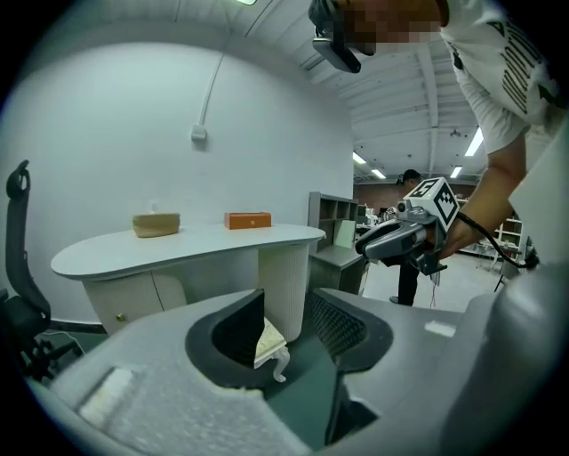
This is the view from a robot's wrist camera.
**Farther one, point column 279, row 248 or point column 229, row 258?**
point column 229, row 258

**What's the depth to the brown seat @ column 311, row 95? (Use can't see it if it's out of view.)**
can't see it

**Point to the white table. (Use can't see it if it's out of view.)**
column 196, row 243

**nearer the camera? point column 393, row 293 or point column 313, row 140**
point column 313, row 140

